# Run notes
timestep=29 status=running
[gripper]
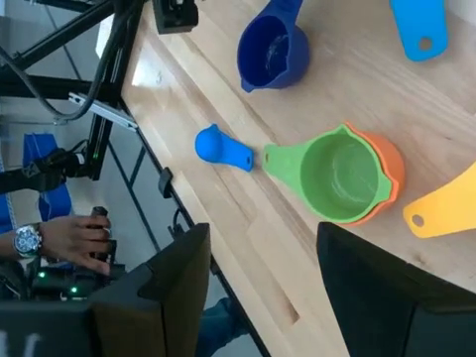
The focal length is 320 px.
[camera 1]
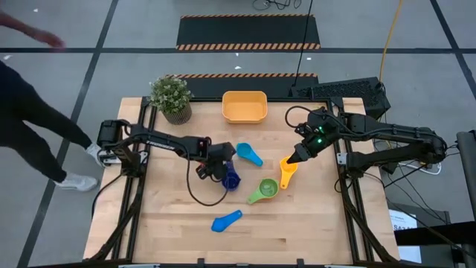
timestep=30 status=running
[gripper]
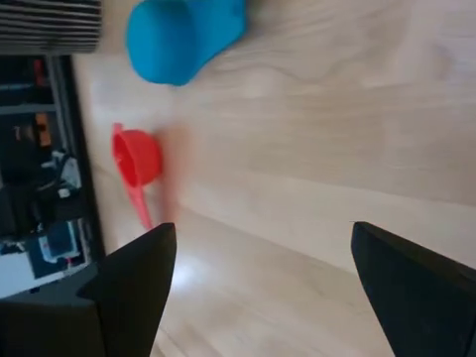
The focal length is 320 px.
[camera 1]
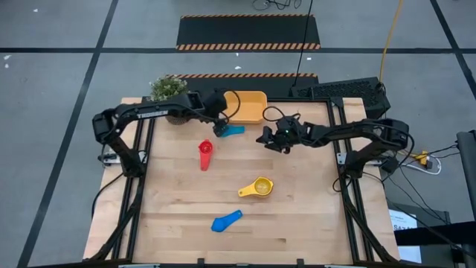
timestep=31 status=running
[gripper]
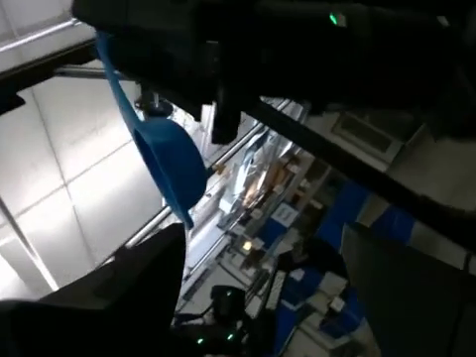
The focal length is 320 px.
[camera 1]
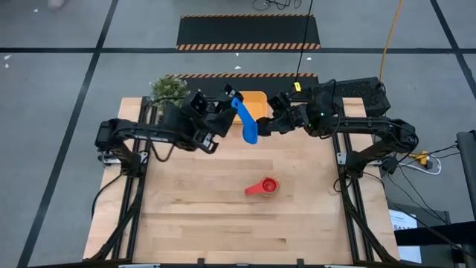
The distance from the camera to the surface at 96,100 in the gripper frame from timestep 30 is 44.6 centimetres.
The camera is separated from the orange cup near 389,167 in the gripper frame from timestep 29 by 25.1 centimetres.
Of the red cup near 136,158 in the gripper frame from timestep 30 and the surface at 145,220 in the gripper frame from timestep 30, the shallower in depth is the red cup near 136,158 in the gripper frame from timestep 30.
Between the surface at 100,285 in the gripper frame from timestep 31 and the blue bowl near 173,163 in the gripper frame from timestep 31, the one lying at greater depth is the blue bowl near 173,163 in the gripper frame from timestep 31.
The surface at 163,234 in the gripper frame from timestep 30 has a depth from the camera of 9.3 centimetres.
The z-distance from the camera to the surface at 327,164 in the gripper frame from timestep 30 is 16.8 centimetres.
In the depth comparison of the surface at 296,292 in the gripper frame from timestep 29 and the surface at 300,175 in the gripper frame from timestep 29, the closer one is the surface at 300,175 in the gripper frame from timestep 29.
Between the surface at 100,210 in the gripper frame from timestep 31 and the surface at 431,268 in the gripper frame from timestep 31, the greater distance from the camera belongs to the surface at 100,210 in the gripper frame from timestep 31.
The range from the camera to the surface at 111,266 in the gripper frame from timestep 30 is 7.2 centimetres.
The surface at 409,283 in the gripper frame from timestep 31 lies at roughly 7.1 centimetres from the camera.
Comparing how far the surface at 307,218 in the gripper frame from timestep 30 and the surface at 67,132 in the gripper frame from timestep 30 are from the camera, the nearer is the surface at 307,218 in the gripper frame from timestep 30.
